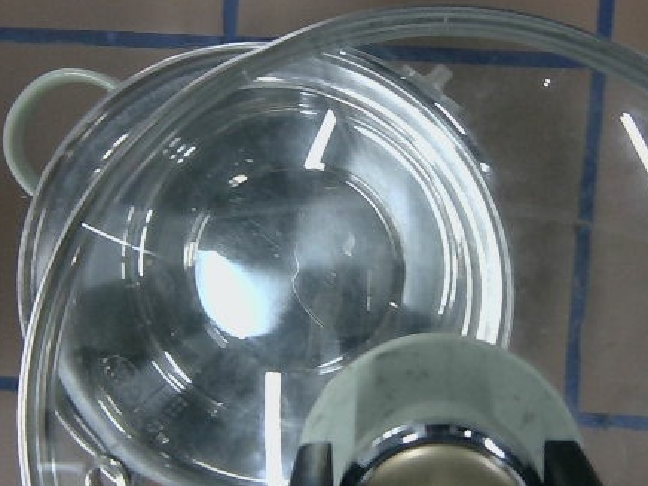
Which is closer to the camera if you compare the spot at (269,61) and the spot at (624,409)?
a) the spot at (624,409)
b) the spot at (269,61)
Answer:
b
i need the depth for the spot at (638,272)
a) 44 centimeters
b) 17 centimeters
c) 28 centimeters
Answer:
a
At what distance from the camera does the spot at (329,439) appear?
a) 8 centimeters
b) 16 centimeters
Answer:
b
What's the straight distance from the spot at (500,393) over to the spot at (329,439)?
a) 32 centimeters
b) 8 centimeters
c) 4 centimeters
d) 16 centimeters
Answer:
c
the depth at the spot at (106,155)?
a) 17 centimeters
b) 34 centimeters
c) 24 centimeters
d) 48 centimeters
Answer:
b
